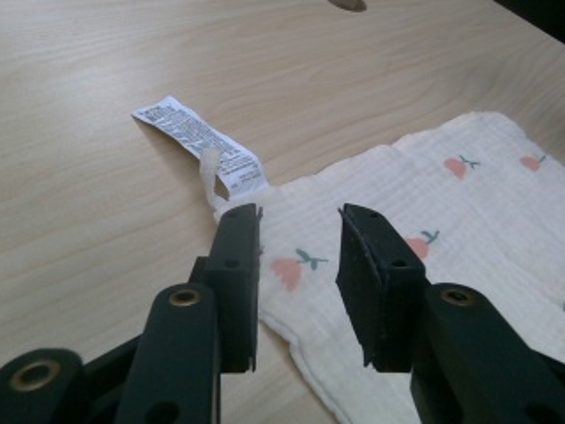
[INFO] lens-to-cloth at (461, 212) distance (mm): 245
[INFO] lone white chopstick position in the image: Not found
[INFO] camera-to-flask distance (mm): Flask not visible
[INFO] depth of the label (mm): 212
